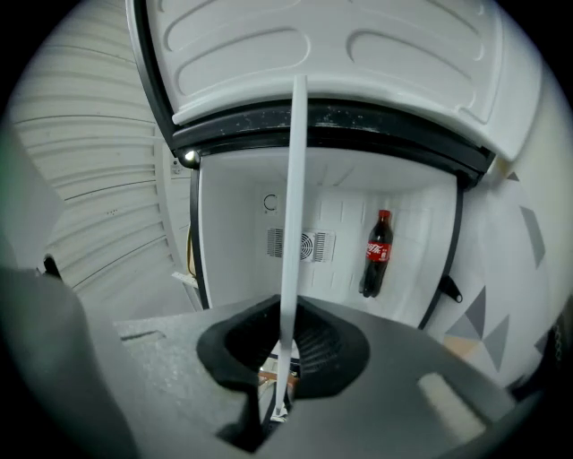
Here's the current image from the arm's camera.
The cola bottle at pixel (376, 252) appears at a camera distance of 30.3 cm.
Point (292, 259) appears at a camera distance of 8.4 cm.
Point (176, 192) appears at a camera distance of 155.7 cm.
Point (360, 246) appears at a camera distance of 36.5 cm.
